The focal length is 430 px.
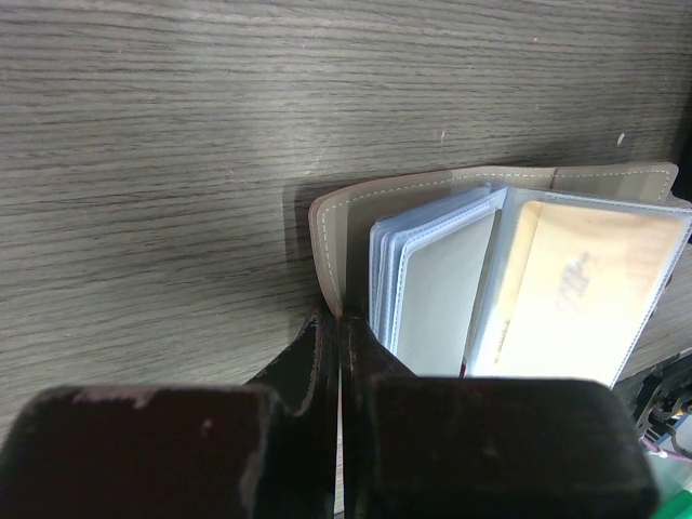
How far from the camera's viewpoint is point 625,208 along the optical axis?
145mm

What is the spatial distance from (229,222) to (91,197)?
0.114ft

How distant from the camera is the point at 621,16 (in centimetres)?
15.5

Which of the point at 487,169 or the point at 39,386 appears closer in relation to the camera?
the point at 39,386

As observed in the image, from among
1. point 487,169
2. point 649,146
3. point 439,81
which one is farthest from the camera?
point 649,146

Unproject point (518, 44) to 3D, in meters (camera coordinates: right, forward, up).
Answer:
(0.057, 0.140, 0.072)

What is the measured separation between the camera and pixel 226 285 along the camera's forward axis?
0.130 meters

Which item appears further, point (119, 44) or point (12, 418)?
point (12, 418)

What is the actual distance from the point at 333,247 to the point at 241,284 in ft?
0.101

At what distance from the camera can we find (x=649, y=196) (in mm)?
173

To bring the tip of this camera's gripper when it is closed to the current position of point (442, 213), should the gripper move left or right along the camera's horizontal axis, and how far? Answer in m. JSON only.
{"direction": "right", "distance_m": 0.033}

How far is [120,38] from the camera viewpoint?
90 mm

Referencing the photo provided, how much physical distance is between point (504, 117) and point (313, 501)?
0.451 ft

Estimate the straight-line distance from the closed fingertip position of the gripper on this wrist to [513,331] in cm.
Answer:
7.6

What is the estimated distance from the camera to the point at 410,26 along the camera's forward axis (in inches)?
4.70

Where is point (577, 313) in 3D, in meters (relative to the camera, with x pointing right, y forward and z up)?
(0.090, 0.165, -0.020)

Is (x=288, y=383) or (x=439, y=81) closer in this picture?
(x=288, y=383)

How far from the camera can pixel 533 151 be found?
6.53 inches

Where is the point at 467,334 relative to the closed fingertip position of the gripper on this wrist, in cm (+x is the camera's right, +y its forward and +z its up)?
(5.3, 2.5, -1.2)

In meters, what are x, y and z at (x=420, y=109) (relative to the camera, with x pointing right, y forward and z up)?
(0.023, 0.133, 0.048)

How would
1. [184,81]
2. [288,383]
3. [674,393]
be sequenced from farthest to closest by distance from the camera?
[674,393] → [184,81] → [288,383]

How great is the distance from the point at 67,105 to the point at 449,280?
0.118 m

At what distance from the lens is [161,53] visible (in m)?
0.095

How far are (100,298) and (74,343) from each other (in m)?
0.015

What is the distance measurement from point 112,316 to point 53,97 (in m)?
0.057

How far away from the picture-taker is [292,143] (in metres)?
0.119

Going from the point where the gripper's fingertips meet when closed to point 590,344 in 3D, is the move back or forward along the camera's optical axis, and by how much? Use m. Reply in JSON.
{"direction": "forward", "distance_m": 0.021}
